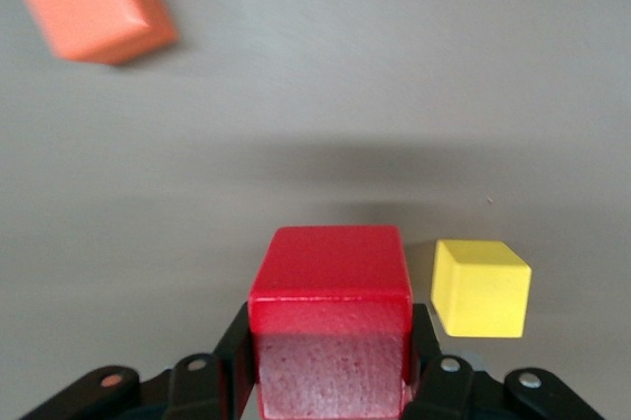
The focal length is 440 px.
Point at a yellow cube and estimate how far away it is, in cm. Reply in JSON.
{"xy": [482, 288], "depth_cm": 26.4}
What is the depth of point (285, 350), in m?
0.13
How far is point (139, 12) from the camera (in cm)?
23.1
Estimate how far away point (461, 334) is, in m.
0.27
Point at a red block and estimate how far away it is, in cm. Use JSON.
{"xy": [327, 296], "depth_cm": 13.0}
